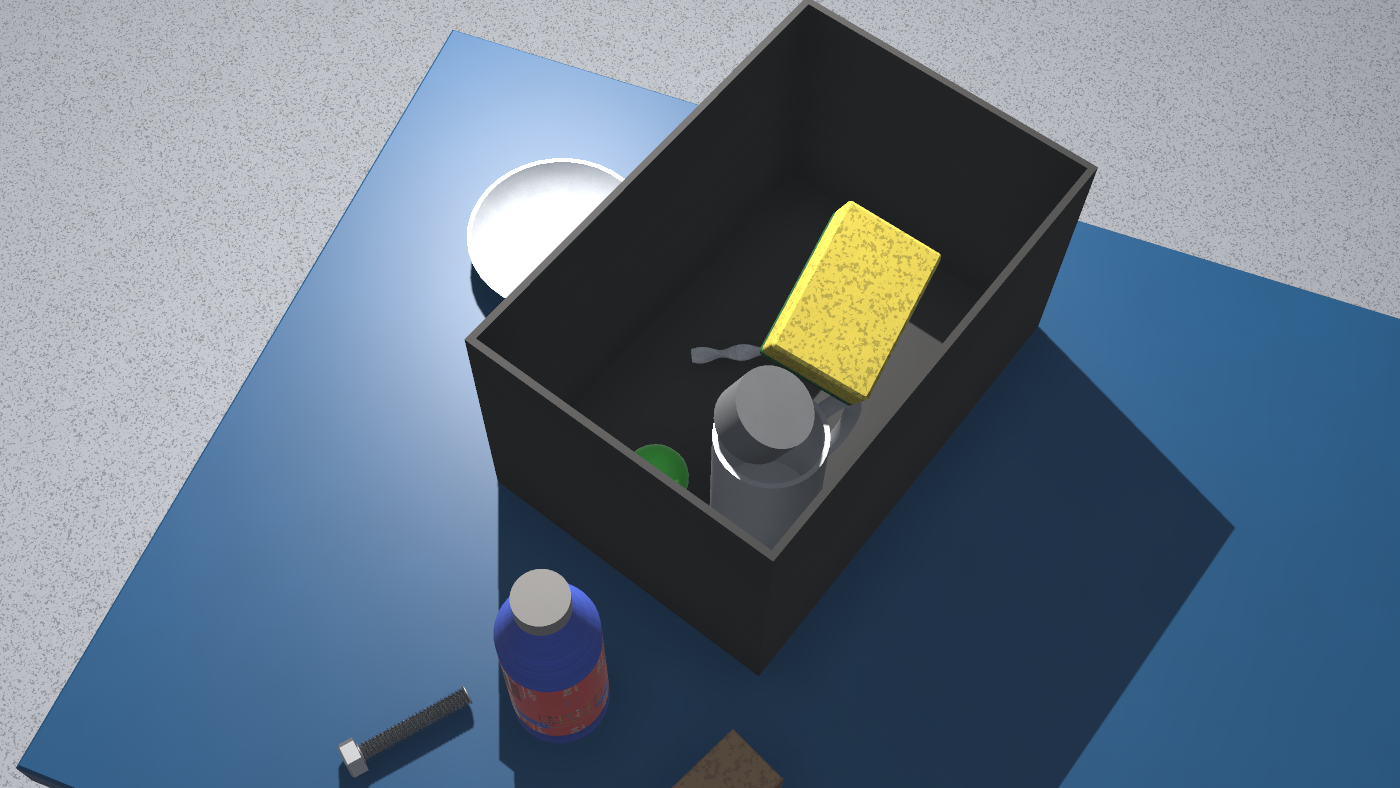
### Determine the distance from the bottle seen at (552, 657) to the sponge seen at (850, 304). Roughly is fine.
approximately 255 millimeters

### Of the bolt seen at (398, 732) and the point at (717, 77), which is a longer way from the camera?
the point at (717, 77)

### What's the depth of the bottle seen at (552, 657) in this frame? Roughly is fine.
approximately 797 millimeters

### How far are the cylinder seen at (764, 415) and the bolt seen at (398, 732) from each other? Roughly is fine.
approximately 270 millimeters

### Who's farther from the camera here, the point at (1325, 252) or the point at (836, 408)?
the point at (1325, 252)

### How far back from the lens is the point at (688, 87)? Roughly is fine.
approximately 2209 millimeters

### Nearer to camera: the point at (711, 779), or the point at (1102, 400)?
the point at (711, 779)

### Is the point at (655, 429) further away from the camera than the cylinder seen at (764, 415)? Yes or no?
yes

